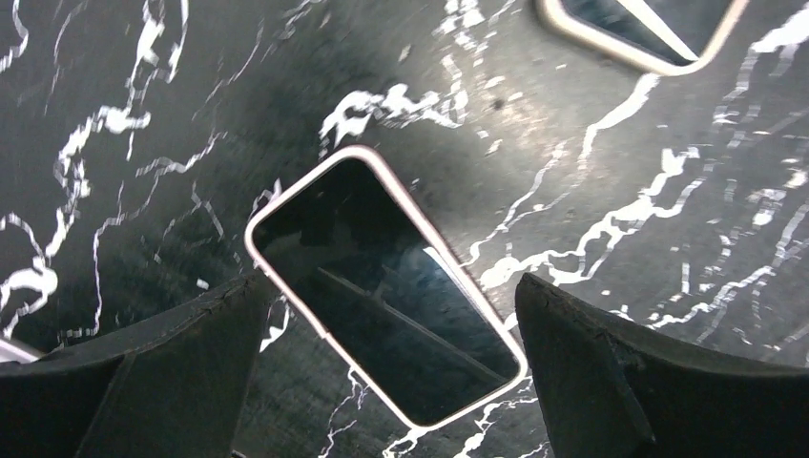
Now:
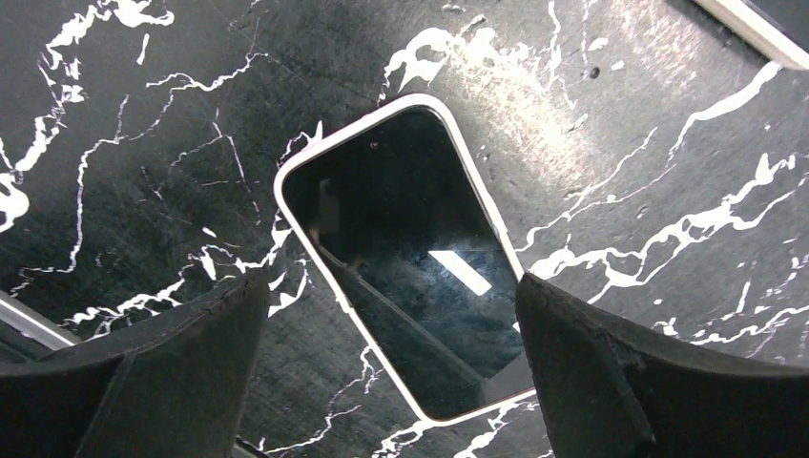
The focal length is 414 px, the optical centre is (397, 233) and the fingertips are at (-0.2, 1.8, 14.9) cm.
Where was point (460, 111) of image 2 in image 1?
[389, 154]
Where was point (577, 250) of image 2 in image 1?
[519, 256]
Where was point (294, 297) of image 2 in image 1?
[281, 329]
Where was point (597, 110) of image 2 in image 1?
[507, 134]
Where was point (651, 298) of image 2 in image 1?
[599, 290]
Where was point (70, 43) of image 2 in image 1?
[75, 151]
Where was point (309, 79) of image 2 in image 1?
[262, 148]
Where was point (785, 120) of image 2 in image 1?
[676, 117]
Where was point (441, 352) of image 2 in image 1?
[413, 363]
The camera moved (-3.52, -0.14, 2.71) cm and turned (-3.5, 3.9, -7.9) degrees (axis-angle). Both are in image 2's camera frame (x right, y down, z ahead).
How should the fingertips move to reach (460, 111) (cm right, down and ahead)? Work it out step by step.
In image 1: (389, 154)
Lens distortion: small
With the camera's turn undone = (389, 154) rotated by (3.5, -3.9, 7.9) degrees = (373, 125)
Shift in x = 373 - 460 = -87 px
Pixels from centre = 373 - 397 = -24 px
Depth = (focal length * move right - pixels from centre * move ahead) / shift = (414 * (-3.52) - (-24) * 2.71) / (-87) = (-1457.28 - (-65.04)) / (-87) = -1392.24 / (-87) = 16.0 cm
Right of the camera = (x - centre x) * depth / focal length = (460 - 397) * 16.0 / 414 = 2.4 cm
Down from the camera = (y - centre y) * depth / focal length = (111 - 233) * 16.0 / 414 = -4.7 cm
Offset = (right, down, depth) - fingertips = (2.4, -4.7, 16.0) - (-0.2, 1.8, 14.9) = (2.6, -6.5, 1.1) cm
Is that point where the fingertips would close? no
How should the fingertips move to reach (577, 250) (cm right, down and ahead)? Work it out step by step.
In image 1: (519, 256)
Lens distortion: small
With the camera's turn undone = (519, 256) rotated by (3.5, -3.9, 7.9) degrees = (486, 245)
Shift in x = 486 - 577 = -91 px
Pixels from centre = 486 - 397 = 89 px
Depth = (focal length * move right - pixels from centre * move ahead) / shift = (414 * (-3.52) - 89 * 2.71) / (-91) = (-1457.28 - 241.19) / (-91) = -1698.47 / (-91) = 18.7 cm
Right of the camera = (x - centre x) * depth / focal length = (577 - 397) * 18.7 / 414 = 8.1 cm
Down from the camera = (y - centre y) * depth / focal length = (250 - 233) * 18.7 / 414 = 0.8 cm
Offset = (right, down, depth) - fingertips = (8.1, 0.8, 18.7) - (-0.2, 1.8, 14.9) = (8.3, -1.0, 3.8) cm
Is that point where the fingertips would close? no
